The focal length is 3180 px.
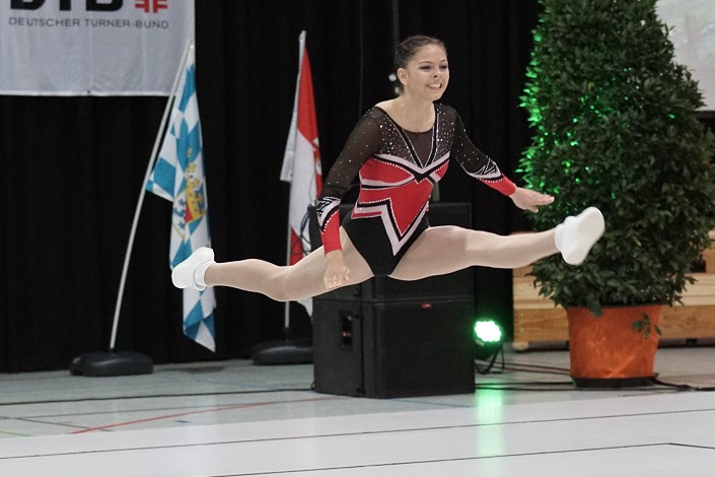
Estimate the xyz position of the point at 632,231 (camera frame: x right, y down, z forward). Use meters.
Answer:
(1.25, -0.03, 14.44)

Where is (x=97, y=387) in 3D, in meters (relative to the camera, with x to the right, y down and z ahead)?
(-1.29, 0.74, 15.88)

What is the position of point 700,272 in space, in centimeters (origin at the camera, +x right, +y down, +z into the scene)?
(201, 20, 1868)

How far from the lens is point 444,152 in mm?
9856

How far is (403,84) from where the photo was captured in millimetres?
9730

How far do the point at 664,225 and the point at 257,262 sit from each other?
4514 mm

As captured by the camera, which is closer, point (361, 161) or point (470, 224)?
point (361, 161)

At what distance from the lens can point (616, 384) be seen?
14.8 metres

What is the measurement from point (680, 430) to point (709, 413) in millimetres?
1022

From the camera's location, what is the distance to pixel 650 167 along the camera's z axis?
14.4 meters

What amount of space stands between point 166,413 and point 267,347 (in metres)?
4.24

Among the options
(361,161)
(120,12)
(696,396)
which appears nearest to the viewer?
(361,161)

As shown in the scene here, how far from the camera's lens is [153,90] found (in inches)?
694

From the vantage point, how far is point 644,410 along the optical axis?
13062mm

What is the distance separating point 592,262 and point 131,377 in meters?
3.32

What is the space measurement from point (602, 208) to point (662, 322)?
4096mm

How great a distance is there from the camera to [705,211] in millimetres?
14919

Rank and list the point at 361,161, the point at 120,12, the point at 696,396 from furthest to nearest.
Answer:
the point at 120,12 > the point at 696,396 > the point at 361,161

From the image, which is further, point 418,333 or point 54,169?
point 54,169

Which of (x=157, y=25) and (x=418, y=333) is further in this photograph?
(x=157, y=25)

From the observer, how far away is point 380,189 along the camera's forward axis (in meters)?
9.78

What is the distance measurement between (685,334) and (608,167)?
432cm

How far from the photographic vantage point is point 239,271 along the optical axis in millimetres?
10246
